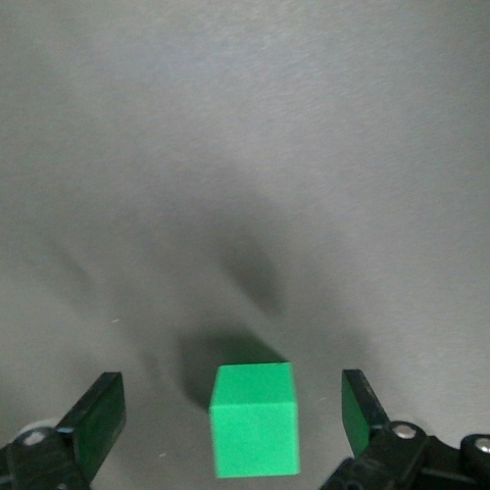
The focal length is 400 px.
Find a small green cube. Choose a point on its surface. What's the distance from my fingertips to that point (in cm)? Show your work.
Where the fingertips would meet: pixel (234, 399), depth ≈ 16.4 cm
Small green cube: pixel (254, 420), depth ≈ 15.6 cm
Forward = object depth - fingertip depth = 15.6 - 16.4 = -0.8 cm
Right of the fingertips ≈ 0.8 cm
Down from the fingertips ≈ 0.5 cm
Straight-line distance = √(forward² + right² + down²) = √((-0.8)² + 0.8² + 0.5²) = 1.2 cm
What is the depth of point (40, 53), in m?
0.160
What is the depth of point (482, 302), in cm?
18.2
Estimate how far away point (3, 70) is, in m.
0.161
